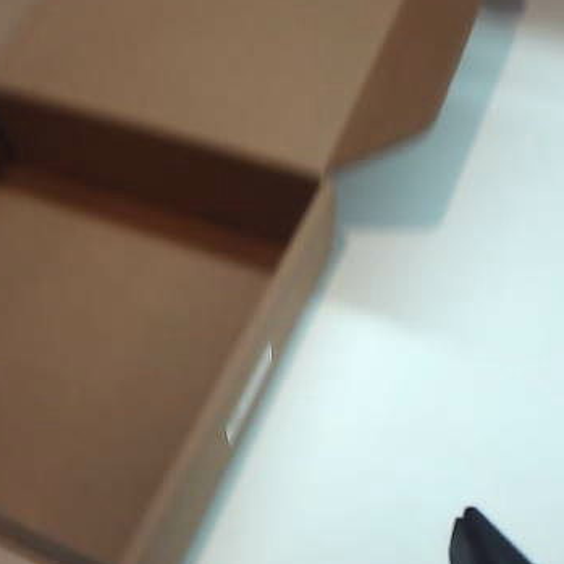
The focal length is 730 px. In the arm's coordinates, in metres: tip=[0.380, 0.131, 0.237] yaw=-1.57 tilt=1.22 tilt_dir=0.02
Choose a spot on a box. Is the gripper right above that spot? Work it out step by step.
Box: at (37, 335)
Spot straight below the gripper: below the image
Error right in the image ≈ -0.111 m
Error up in the image ≈ 0.156 m
Image right, in the arm's axes = (cos(yaw), sin(yaw)) = (cos(-1.57), sin(-1.57)) = (0.001, -1.000)
Image up, in the arm's axes = (-sin(yaw), cos(yaw)) = (1.000, 0.001)
Move = error right · image right + error up · image up = -0.111 · (0.001, -1.000) + 0.156 · (1.000, 0.001) = (0.156, 0.111) m
New position = tip + move = (0.380, 0.131) + (0.156, 0.111) = (0.536, 0.242) m
Distance to move = √(0.156² + 0.111²) = 0.191 m
Lined up (within 0.02 m)? 0.191 ≥ 0.02, so no
